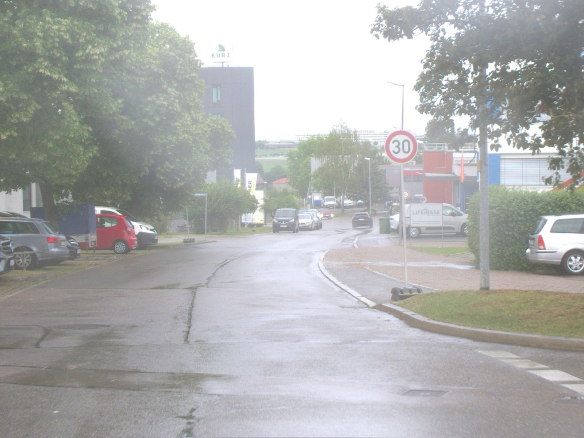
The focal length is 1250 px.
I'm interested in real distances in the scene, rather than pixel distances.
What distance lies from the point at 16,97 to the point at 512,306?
41.0ft

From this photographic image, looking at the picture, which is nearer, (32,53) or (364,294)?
(364,294)

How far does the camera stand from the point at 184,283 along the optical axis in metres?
27.9

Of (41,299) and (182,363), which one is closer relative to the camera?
(182,363)

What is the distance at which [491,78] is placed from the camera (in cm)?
1753

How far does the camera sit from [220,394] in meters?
10.2

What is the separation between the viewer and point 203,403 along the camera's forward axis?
9.54 metres

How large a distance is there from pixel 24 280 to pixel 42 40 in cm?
556

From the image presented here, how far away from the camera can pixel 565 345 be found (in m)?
13.8

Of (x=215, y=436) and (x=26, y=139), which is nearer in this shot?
(x=215, y=436)

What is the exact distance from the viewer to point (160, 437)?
26.7ft

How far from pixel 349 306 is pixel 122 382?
11.0m

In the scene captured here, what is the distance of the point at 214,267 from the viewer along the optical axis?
118 ft

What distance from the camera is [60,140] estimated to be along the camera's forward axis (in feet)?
88.7

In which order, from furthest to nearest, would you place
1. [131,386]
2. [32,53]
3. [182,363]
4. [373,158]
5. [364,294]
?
[32,53]
[364,294]
[373,158]
[182,363]
[131,386]

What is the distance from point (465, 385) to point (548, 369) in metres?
1.61

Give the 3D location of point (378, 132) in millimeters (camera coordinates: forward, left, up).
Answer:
(21986, -1516, 1507)

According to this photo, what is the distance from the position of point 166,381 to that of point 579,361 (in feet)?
14.4

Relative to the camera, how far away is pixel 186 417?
351 inches

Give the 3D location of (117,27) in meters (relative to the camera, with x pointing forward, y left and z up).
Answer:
(29.83, 4.16, 4.54)

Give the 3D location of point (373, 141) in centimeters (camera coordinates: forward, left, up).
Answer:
(2208, -143, 135)

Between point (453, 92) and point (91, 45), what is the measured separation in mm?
11390

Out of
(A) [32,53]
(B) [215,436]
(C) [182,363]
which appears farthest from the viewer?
(A) [32,53]
